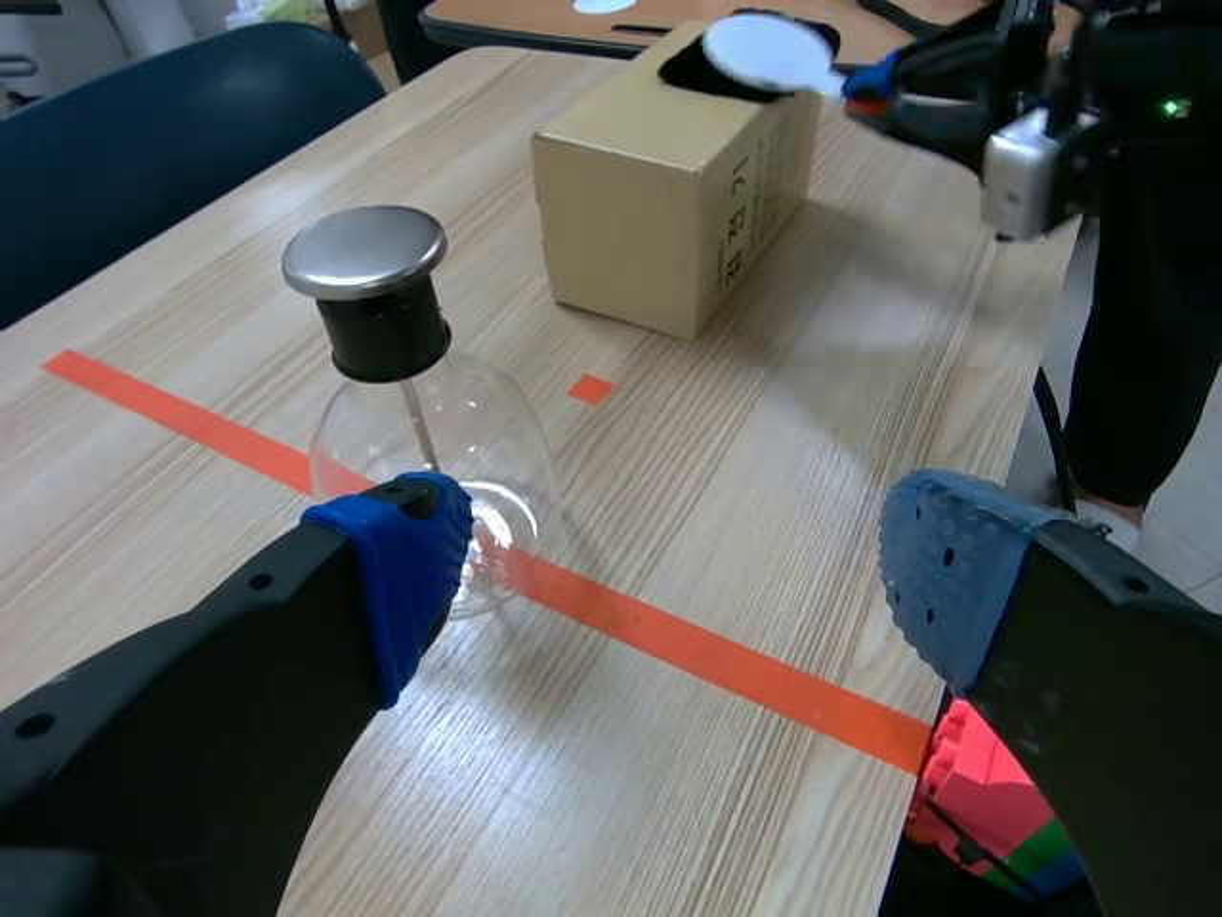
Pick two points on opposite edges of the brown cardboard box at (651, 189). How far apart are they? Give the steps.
True size ~ 14.1 cm
Edge pixels: (563, 302), (724, 98)
Size in the image = sqrt((724 - 563)**2 + (302 - 98)**2) = 260 px
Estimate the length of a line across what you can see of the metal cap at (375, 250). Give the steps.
True size ~ 4.7 cm
Edge pixels: (284, 268), (443, 237)
Size in the image = sqrt((443 - 284)**2 + (268 - 237)**2) = 162 px
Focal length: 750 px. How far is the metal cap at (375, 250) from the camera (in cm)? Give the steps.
Distance = focal length * true size / size in the image = 750 * 4.7 / 162 = 21.8 cm
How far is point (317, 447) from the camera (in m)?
0.276
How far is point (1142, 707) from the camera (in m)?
0.076
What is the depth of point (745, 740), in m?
0.270
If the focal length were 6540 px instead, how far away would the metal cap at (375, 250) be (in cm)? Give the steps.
Distance = focal length * true size / size in the image = 6540 * 4.7 / 162 = 189.7 cm
